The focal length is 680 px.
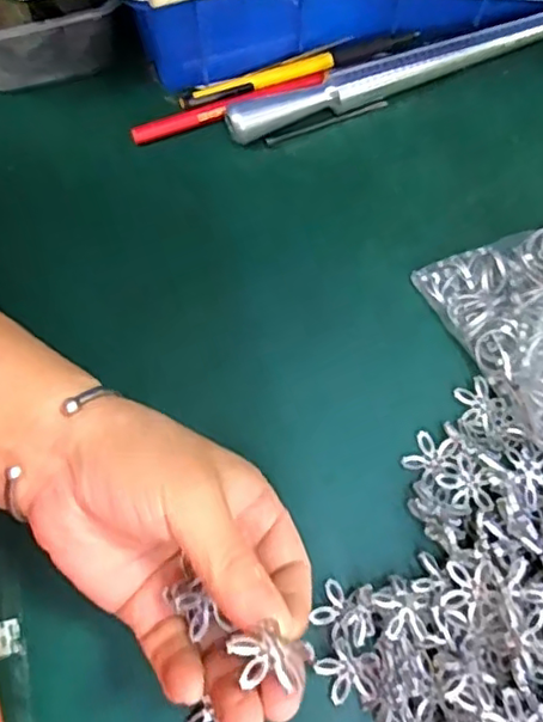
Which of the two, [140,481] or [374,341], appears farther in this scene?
[374,341]

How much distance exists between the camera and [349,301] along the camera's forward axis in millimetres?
346

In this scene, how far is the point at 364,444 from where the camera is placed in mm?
328

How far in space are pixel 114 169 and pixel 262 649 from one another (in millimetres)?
249

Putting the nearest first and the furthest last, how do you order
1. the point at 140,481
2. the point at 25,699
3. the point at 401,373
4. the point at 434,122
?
the point at 140,481 → the point at 25,699 → the point at 401,373 → the point at 434,122

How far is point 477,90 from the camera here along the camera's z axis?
1.227ft

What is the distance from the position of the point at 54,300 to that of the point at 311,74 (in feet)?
0.612

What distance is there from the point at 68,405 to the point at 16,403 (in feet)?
0.065

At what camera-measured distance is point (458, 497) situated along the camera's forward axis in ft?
1.028

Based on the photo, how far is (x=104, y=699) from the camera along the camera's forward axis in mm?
294

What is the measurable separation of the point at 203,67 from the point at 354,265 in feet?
0.466

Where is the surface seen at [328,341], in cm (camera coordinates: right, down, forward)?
(2.9, -1.1, 34.4)

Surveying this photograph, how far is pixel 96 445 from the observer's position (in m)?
0.255

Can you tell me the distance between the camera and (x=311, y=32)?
1.181ft

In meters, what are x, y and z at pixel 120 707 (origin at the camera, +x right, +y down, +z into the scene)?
(-0.060, 0.136, 0.294)

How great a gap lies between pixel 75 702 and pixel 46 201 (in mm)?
232

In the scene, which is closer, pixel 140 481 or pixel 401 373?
pixel 140 481

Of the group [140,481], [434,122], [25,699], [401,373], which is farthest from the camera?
[434,122]

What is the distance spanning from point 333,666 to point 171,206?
22.9 cm

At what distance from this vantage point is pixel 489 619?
28.5 centimetres

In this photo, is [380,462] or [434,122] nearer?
[380,462]

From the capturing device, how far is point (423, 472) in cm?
31.8

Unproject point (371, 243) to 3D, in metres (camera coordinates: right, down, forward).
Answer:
(0.052, -0.062, 0.349)
